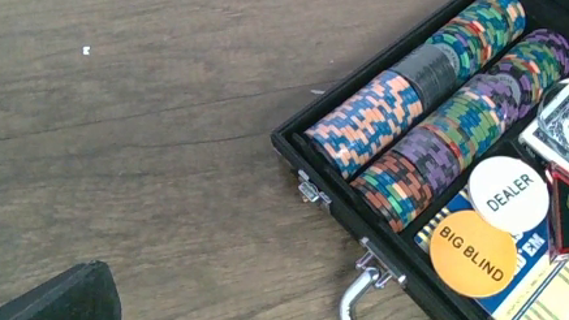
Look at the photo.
Q: Does the orange BIG BLIND button seen at (x=473, y=256) measure less than 10 centimeters from side to side? (Y/N)
A: Y
Q: How much is the distance from the orange BIG BLIND button seen at (x=473, y=256) to the white DEALER button seen at (x=508, y=193) in centimeters?
A: 4.3 centimeters
Q: Tell me the width of the white DEALER button seen at (x=508, y=193) in the real world. Use centimeters.
A: 4.6 centimeters
